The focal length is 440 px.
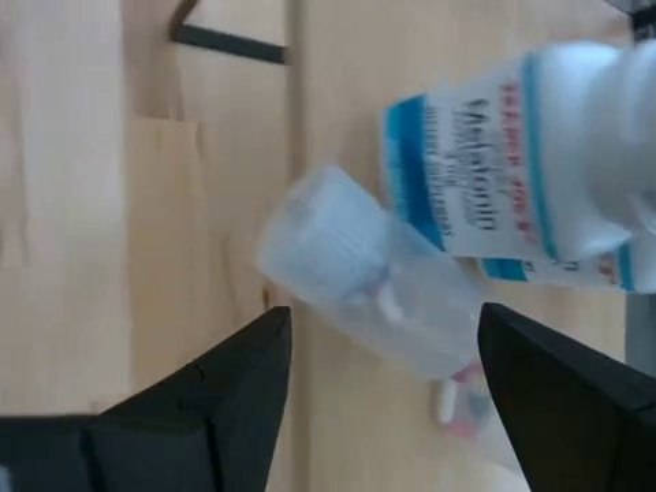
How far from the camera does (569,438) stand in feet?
0.224

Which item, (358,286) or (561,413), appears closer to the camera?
(561,413)

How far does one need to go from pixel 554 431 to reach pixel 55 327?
228 millimetres

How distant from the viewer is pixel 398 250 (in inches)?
4.79

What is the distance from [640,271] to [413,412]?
0.274ft

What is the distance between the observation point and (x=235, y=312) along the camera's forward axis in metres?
0.271

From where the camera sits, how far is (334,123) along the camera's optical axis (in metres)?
0.131

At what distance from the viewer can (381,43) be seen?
0.140m

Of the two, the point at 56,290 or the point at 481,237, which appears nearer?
the point at 481,237

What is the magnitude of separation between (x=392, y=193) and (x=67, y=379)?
0.193 meters

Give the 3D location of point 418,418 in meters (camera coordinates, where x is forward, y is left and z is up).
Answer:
(0.154, -0.032, -0.061)

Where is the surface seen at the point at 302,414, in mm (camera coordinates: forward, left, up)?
(133, 8, -51)

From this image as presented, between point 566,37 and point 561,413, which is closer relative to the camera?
point 561,413

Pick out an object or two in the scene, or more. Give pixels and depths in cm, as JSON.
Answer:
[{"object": "translucent bottle", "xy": [372, 295], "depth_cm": 12.0}, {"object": "white bottles", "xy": [585, 151], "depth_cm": 8.7}]

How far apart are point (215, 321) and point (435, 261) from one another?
6.80 inches

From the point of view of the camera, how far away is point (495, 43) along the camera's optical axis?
0.170m

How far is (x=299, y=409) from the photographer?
13.4cm

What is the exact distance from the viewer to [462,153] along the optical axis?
0.110m
